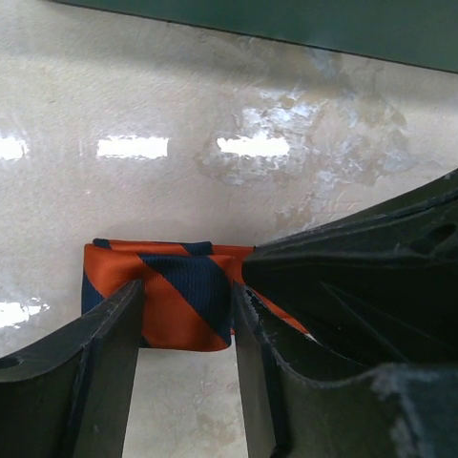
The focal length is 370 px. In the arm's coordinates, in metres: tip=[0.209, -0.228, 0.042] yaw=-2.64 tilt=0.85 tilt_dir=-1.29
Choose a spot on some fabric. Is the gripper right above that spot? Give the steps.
Fabric: pixel (188, 277)
Spot straight below the gripper: (187, 293)
Error right in the picture ≈ -0.001 m
Error up in the picture ≈ 0.006 m
Picture right, in the arm's axes = (cos(yaw), sin(yaw)) = (cos(-2.64), sin(-2.64)) = (-0.877, -0.481)
Picture up, in the arm's axes = (-sin(yaw), cos(yaw)) = (0.481, -0.877)
Move = error right · picture right + error up · picture up = -0.001 · (-0.877, -0.481) + 0.006 · (0.481, -0.877) = (0.004, -0.005) m
New position = tip + move = (0.209, -0.228) + (0.004, -0.005) = (0.213, -0.233) m
Length of the move = √(0.004² + (-0.005)²) = 0.006 m
Lined up (within 0.02 m)? 0.006 < 0.02, so yes
